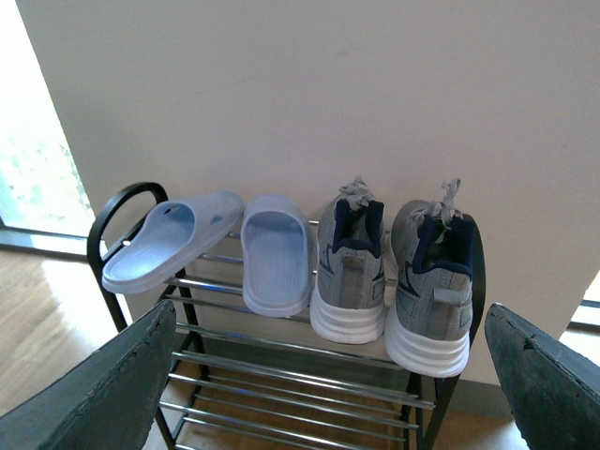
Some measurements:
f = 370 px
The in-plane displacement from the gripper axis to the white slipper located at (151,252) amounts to 0.190 metres to the left and 0.182 metres down.
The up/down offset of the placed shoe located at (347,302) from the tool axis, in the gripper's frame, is 0.184 metres down.
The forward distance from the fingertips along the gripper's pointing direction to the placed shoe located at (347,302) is 0.215 metres.
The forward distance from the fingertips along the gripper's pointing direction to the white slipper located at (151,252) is 0.301 metres.
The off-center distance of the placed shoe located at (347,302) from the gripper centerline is 0.039 metres to the right.
